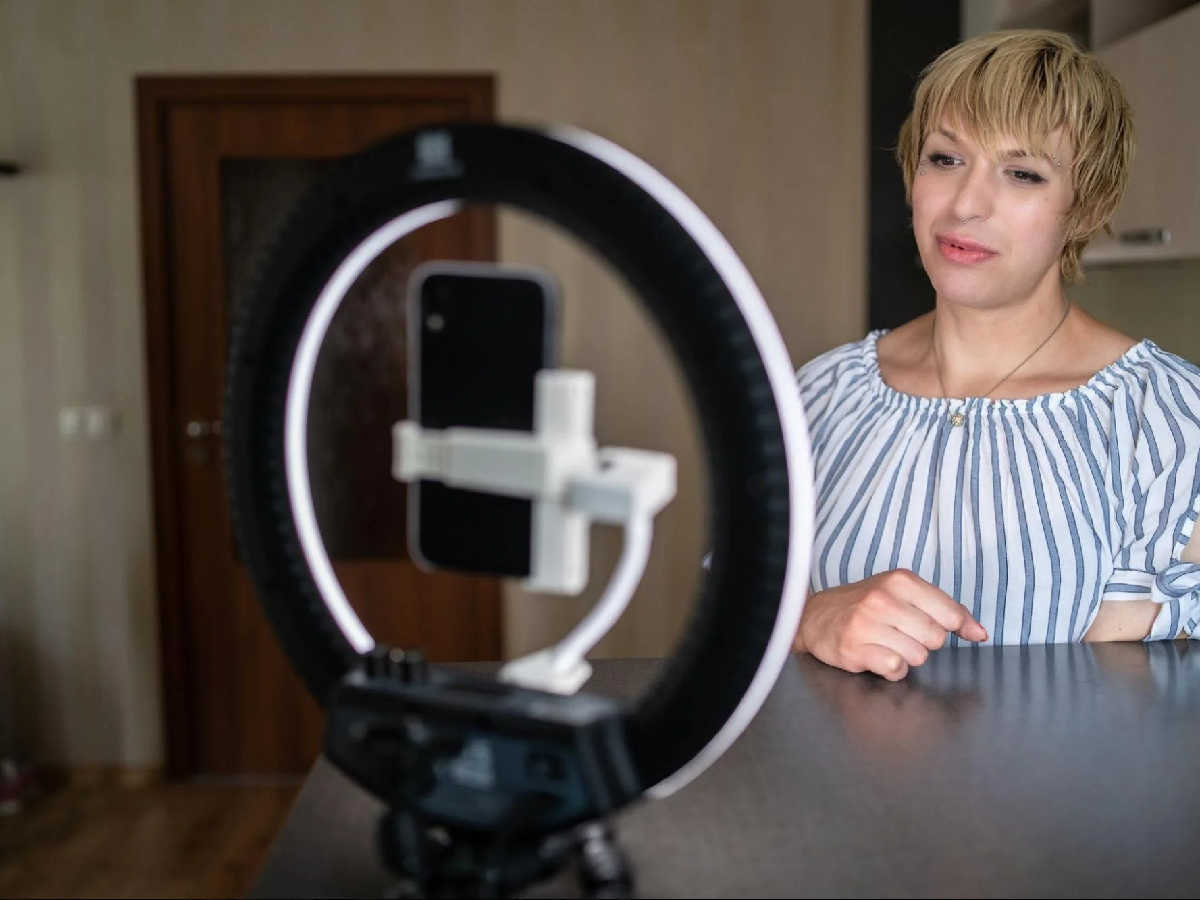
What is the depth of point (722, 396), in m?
0.518
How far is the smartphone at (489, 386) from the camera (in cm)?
53.7
